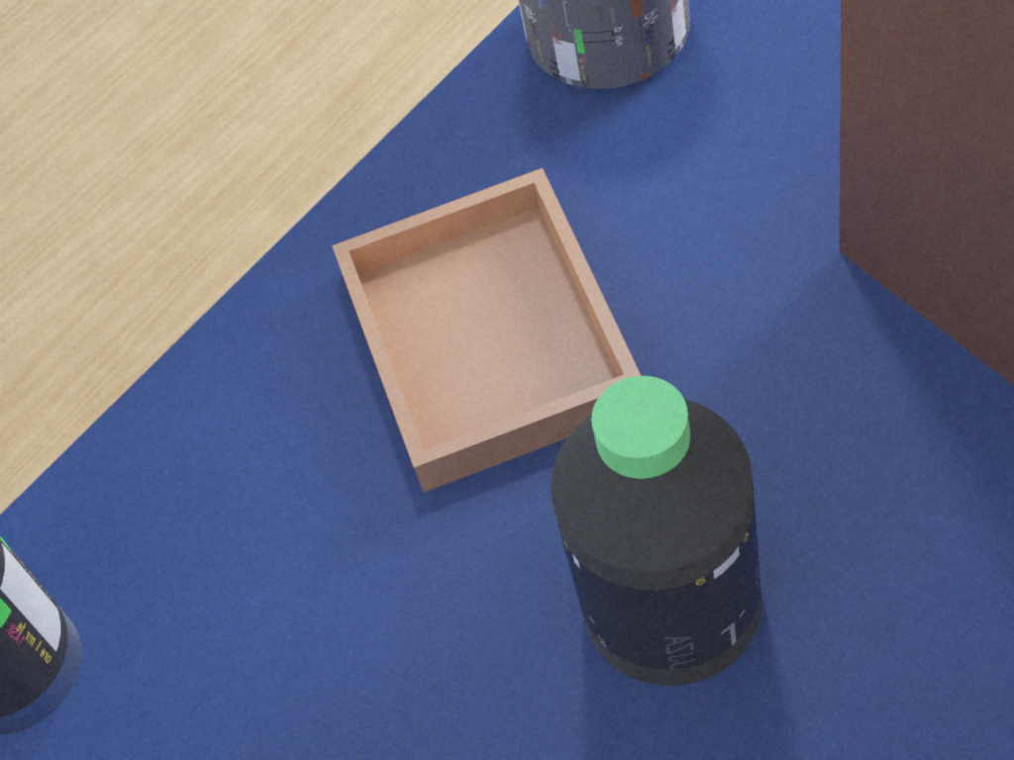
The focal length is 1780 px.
the bottle located at (659, 532) depth (from camera) (centimetres) ... 56.8
foreground pick, the tray located at (484, 327) vs the spot at (742, 460) ... spot at (742, 460)
d(the spot at (538, 297), the tray located at (484, 327)) (centimetres) ... 2.6
the spot at (795, 519) depth value (centimetres) ... 68.0
more remote of the spot at (675, 534) and the spot at (538, 297) ... spot at (538, 297)
